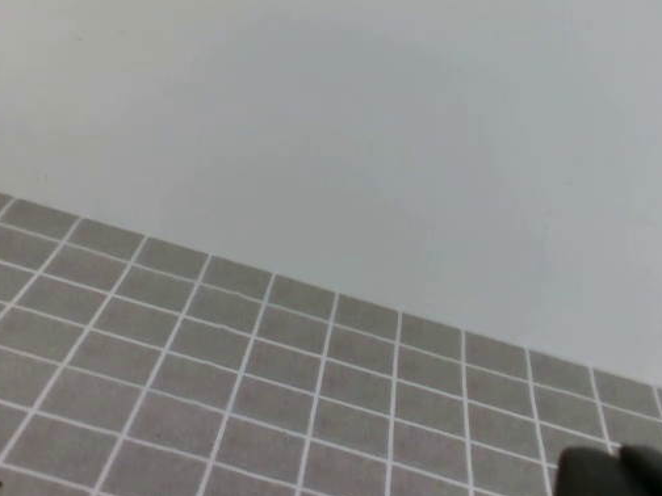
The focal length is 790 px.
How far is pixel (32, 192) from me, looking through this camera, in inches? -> 22.7 inches
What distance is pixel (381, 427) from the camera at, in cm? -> 47.6 centimetres
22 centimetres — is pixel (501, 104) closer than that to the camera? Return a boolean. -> False
